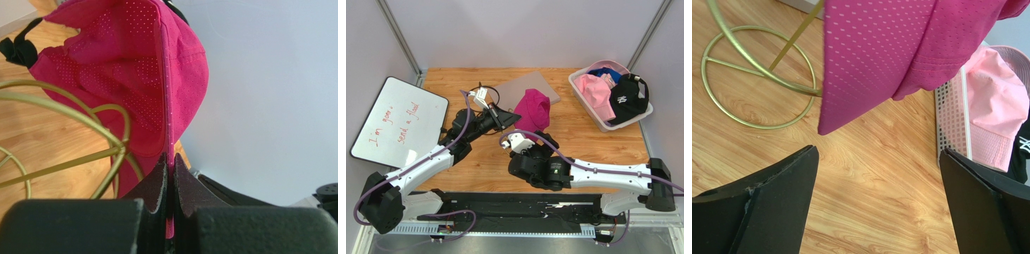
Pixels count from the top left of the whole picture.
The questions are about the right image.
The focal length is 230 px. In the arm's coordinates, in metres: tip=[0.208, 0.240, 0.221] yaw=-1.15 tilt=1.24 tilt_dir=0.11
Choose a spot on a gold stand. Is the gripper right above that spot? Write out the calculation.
Gold stand: at (703, 60)
Spot straight below the gripper: (778, 167)
Error right in the picture: about -0.099 m
Error up in the picture: about 0.121 m
Picture right, in the arm's axes = (cos(yaw), sin(yaw)) = (cos(-1.15), sin(-1.15)) = (0.408, -0.913)
Picture up, in the arm's axes = (-sin(yaw), cos(yaw)) = (0.913, 0.408)
Move = error right * picture right + error up * picture up = -0.099 * (0.408, -0.913) + 0.121 * (0.913, 0.408) = (0.070, 0.140) m
New position = tip + move = (0.208, 0.240) + (0.070, 0.140) = (0.278, 0.380) m
Distance to move = sqrt(0.070^2 + 0.140^2) = 0.157 m
Lined up (within 0.02 m)? 0.157 >= 0.02, so no
